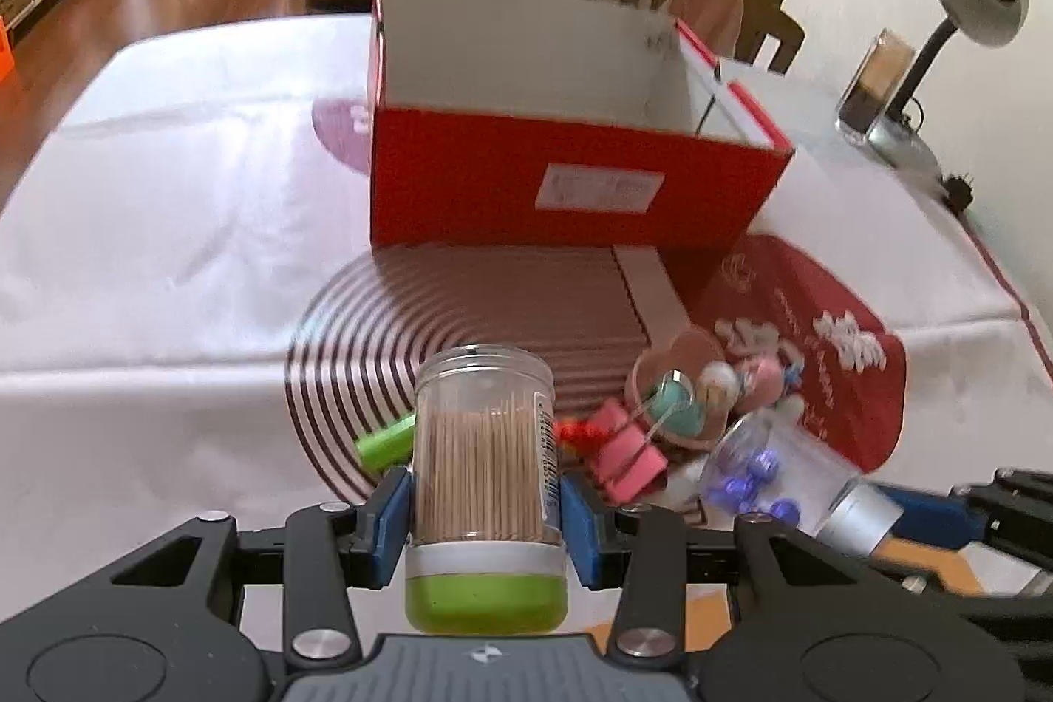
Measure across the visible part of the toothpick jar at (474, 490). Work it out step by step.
Physical size ≈ 3.7 cm
Endpoints: (414, 490), (557, 490)
Size in pixels = 557 − 414 = 143 px
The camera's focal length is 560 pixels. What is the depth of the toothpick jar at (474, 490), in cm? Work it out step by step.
Depth = focal length × physical size ÷ size in pixels = 560 × 3.7 ÷ 143 = 14.5 cm
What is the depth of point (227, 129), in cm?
40.9
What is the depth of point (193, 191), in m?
0.362
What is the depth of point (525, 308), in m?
0.348
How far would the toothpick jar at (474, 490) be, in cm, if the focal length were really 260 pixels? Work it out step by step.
Depth = focal length × physical size ÷ size in pixels = 260 × 3.7 ÷ 143 = 6.7 cm
